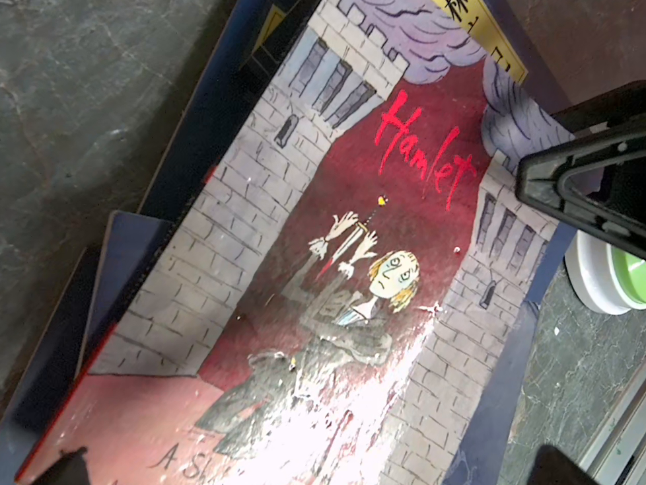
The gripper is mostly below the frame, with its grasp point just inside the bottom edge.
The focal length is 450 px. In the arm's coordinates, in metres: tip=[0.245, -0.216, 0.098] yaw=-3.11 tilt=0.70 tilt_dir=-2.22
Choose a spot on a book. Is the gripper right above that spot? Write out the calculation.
Book: at (269, 411)
Where the gripper would land: (230, 395)
Gap right in the image: about 0.013 m
Gap up in the image: about -0.007 m
Image right, in the arm's axes = (cos(yaw), sin(yaw)) = (cos(-3.11), sin(-3.11)) = (-1.000, -0.032)
Image up, in the arm's axes = (-sin(yaw), cos(yaw)) = (0.032, -1.000)
Move = gap right * image right + gap up * image up = 0.013 * (-1.000, -0.032) + (-0.007) * (0.032, -1.000) = (-0.013, 0.007) m
Target = tip + move = (0.245, -0.216) + (-0.013, 0.007) = (0.232, -0.209) m
Length of the move = sqrt((-0.013)^2 + 0.007^2) = 0.015 m
Lined up (within 0.02 m)? 0.015 < 0.02, so yes
